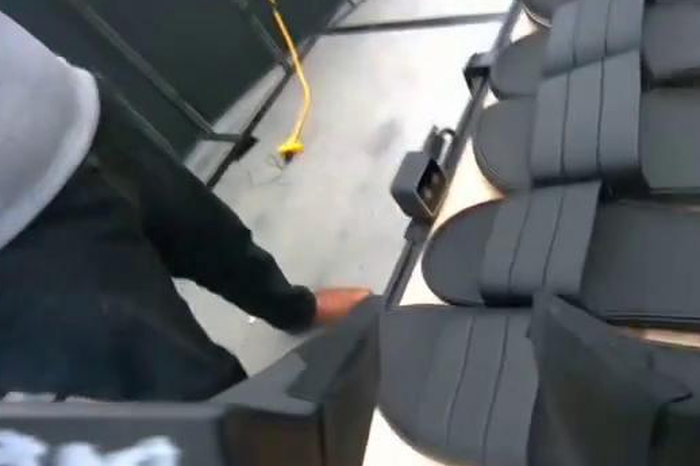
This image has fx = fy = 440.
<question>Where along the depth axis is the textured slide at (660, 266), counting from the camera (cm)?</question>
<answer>27.7 centimetres</answer>
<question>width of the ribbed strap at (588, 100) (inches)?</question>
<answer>3.0 inches</answer>
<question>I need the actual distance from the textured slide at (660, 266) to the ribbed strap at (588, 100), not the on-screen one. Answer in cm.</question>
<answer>13.6 centimetres</answer>
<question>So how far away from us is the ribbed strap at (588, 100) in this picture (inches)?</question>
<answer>13.0 inches</answer>
